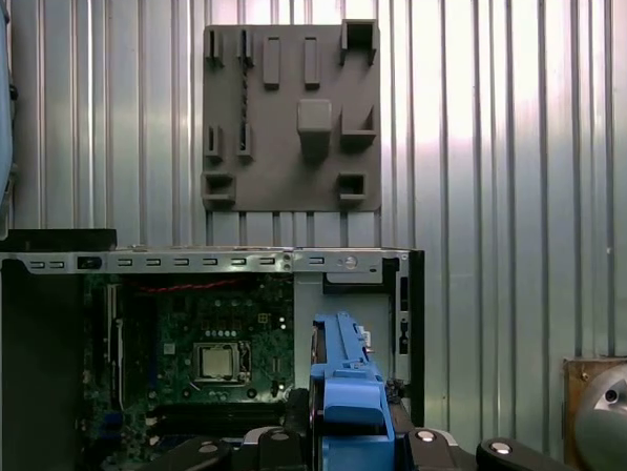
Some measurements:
### quick q: the spot at column 565, row 354 farther from cam than the blue bracket at column 346, row 396?
a) No
b) Yes
b

### Along the viewing direction, how far away is the spot at column 49, row 95?
a) 49.6 cm
b) 30.1 cm
c) 81.7 cm
d) 134.6 cm
a

### What's the distance from my viewpoint to the spot at column 14, row 168?
a) 76.7 cm
b) 47.3 cm
b

### What is the depth value of the spot at column 415, row 55?
a) 49.2 cm
b) 26.0 cm
a

### Between the blue bracket at column 346, row 396 and the spot at column 565, row 354, how far is it?
a) 47.4 cm
b) 75.4 cm
a

### How far does the spot at column 374, row 142 lie from the point of view of this shot?
a) 33.6 cm
b) 70.3 cm
c) 48.6 cm
c

### Tell me how far it is between the spot at column 536, row 60 and the spot at column 14, row 168.
a) 62.0 cm
b) 133.2 cm
a

### Depth of the spot at column 536, row 60 from the viewer?
a) 49.0 cm
b) 25.7 cm
a

